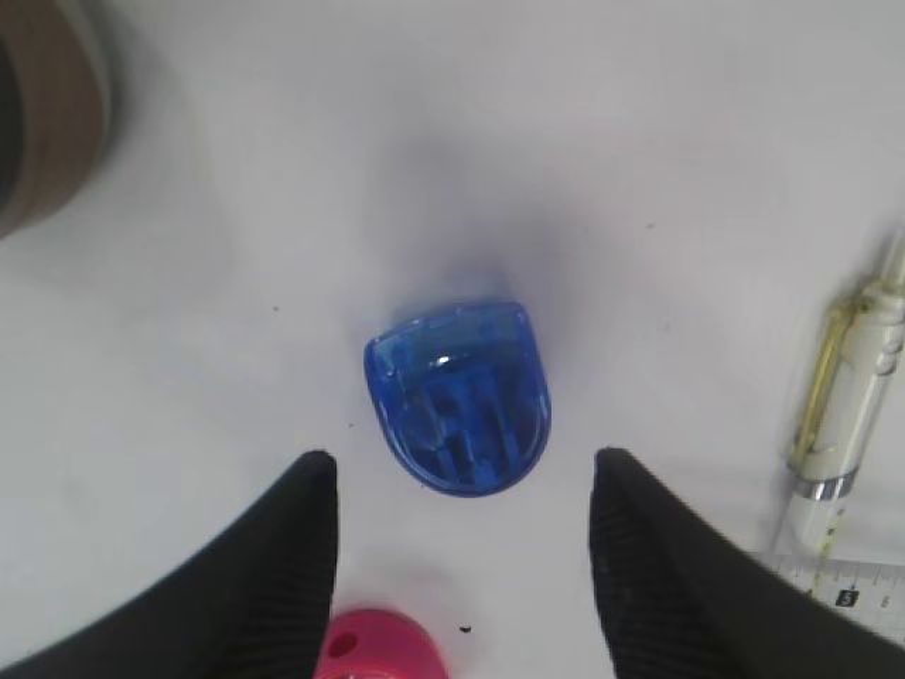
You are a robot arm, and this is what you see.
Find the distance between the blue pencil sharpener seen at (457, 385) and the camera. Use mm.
143 millimetres

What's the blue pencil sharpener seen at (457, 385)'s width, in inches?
1.4 inches

